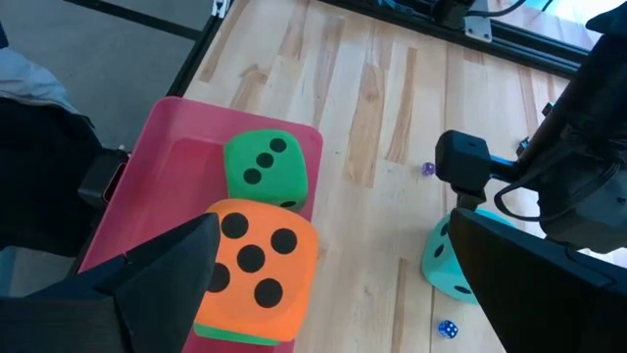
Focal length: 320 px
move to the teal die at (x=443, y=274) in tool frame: 0.128 m to the right; 0.161 m down; 0.184 m forward
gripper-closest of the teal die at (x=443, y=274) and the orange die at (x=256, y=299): The orange die
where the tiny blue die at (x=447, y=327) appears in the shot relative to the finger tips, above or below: Below
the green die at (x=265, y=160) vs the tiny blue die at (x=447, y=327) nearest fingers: The green die
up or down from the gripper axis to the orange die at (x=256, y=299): Down
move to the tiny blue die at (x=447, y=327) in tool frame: 0.138 m to the right; 0.224 m down; 0.173 m forward
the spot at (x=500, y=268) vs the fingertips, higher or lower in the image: Lower
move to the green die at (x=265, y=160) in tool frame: 0.057 m to the left; 0.041 m down; 0.203 m forward
